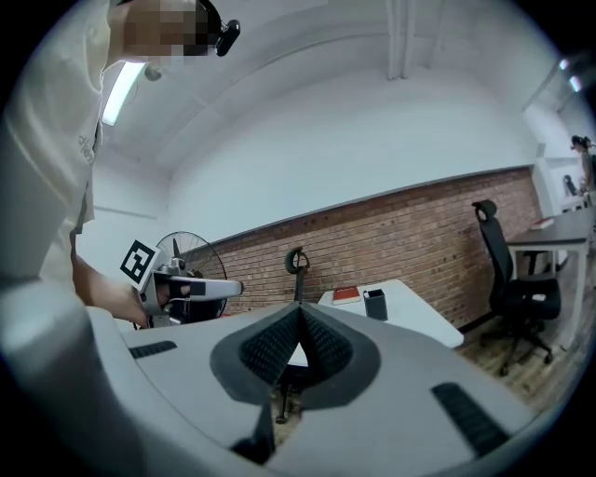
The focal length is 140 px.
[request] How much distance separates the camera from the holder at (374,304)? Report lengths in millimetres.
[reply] 497 mm
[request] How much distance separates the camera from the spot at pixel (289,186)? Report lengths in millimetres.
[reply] 1196 mm
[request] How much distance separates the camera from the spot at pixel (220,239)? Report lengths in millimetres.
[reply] 1472 mm
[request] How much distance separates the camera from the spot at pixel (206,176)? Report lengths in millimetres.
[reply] 1656 mm
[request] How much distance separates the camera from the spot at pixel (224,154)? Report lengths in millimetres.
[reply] 1556 mm
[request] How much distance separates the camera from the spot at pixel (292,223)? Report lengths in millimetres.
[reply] 1307 mm
